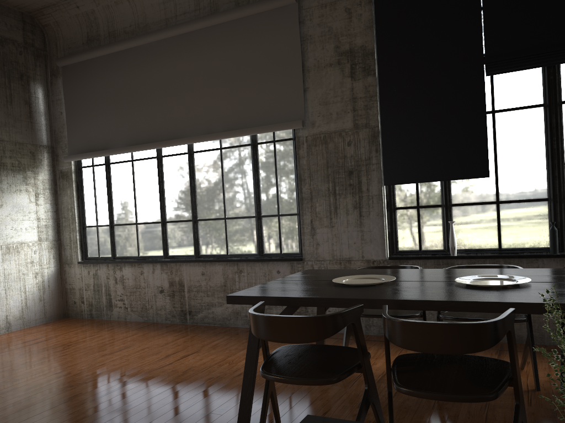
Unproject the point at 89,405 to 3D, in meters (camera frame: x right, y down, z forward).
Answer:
(-1.74, 1.60, 4.39)

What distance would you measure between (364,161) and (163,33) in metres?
3.64

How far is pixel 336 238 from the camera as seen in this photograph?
6.39 m

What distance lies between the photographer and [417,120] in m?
5.87

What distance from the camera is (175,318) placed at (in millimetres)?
7634

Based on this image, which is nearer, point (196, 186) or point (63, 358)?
point (63, 358)

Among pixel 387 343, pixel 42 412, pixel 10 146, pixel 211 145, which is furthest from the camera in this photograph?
pixel 10 146

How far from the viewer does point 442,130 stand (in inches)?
227

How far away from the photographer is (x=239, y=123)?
6890mm

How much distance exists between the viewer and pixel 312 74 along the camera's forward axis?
6.42m

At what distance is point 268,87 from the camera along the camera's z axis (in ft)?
21.9

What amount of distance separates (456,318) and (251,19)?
15.8 ft

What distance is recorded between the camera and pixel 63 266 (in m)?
8.69

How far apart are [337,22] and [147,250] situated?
4499mm

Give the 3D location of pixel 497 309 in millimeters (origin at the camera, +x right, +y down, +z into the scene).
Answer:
(1303, 500, 2957)

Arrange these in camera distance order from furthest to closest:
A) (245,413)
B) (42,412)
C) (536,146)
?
(536,146), (42,412), (245,413)

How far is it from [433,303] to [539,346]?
9.84 ft

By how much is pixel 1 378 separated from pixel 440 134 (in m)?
5.66

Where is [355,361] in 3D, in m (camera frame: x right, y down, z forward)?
(0.49, 0.90, 3.29)

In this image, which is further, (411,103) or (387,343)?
(411,103)

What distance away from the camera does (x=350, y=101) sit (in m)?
6.22

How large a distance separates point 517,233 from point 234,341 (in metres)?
3.66

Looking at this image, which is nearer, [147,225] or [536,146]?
[536,146]
